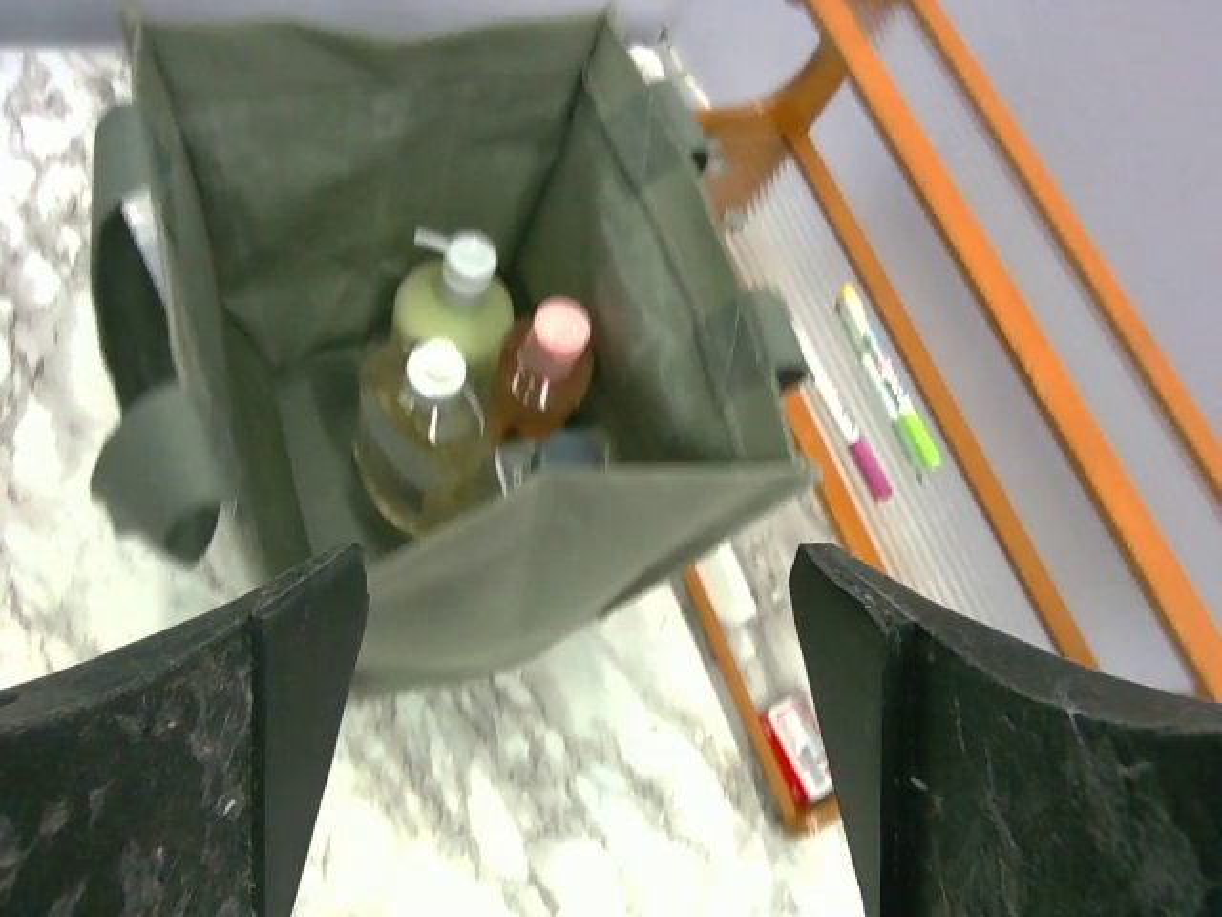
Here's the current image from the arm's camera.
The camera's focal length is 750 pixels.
grip width for the pink cap at pixel <558, 339> ... 2.9 cm
length (the pink cap at pixel <558, 339>) ... 4.2 cm
depth at the pink cap at pixel <558, 339> ... 39.0 cm
